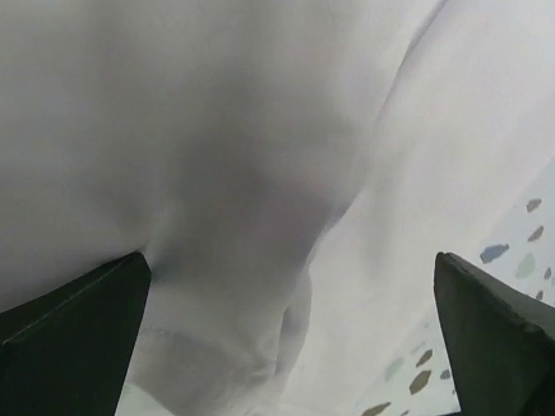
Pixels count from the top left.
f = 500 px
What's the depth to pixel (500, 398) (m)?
0.097

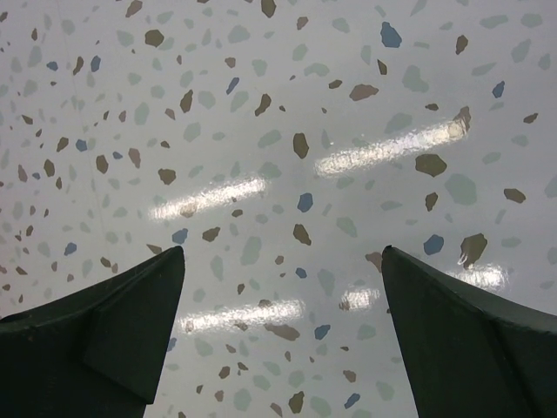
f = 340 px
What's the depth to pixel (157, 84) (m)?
0.313

